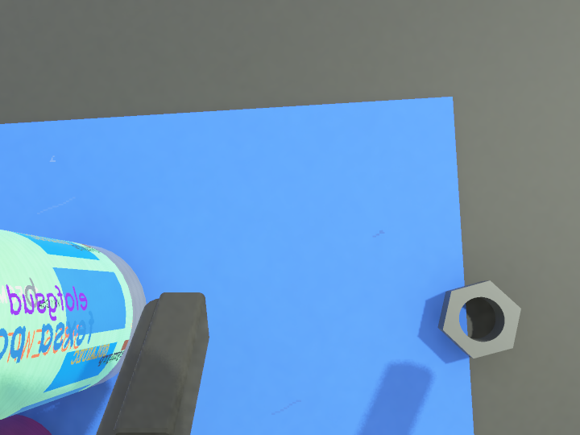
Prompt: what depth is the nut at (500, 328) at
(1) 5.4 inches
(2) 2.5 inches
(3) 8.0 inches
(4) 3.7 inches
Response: (3) 8.0 inches

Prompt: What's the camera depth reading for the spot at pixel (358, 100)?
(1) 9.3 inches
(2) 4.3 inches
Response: (1) 9.3 inches

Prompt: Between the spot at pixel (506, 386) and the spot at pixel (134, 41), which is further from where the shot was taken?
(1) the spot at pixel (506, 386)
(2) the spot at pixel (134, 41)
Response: (2) the spot at pixel (134, 41)

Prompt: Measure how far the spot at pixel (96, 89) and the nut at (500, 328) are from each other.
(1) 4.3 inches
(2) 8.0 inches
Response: (2) 8.0 inches

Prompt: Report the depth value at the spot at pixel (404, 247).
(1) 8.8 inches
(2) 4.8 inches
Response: (1) 8.8 inches

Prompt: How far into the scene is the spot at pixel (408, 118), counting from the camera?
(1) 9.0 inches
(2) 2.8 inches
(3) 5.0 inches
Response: (1) 9.0 inches

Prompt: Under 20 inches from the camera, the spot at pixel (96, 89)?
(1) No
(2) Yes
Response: (2) Yes

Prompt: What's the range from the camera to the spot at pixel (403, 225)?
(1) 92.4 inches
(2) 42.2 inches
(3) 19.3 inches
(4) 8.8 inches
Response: (4) 8.8 inches

